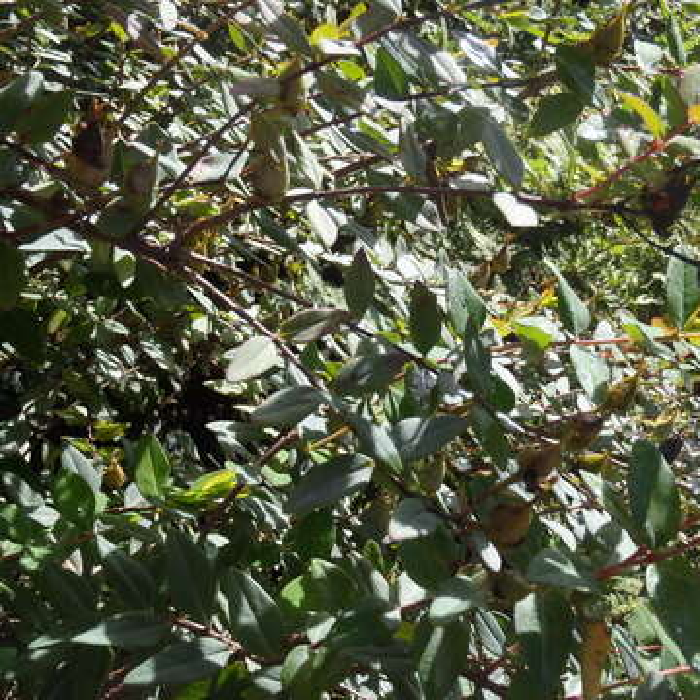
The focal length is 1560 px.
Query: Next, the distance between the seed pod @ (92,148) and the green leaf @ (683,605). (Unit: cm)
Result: 25.4 cm.
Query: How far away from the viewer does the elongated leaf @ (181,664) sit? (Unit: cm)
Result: 49.8 cm.
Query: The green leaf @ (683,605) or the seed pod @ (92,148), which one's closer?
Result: The green leaf.
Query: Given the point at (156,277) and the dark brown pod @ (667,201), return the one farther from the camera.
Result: The point at (156,277).
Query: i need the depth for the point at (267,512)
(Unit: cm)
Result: 58.7 cm.
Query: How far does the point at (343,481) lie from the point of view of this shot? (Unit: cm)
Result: 50.1 cm.
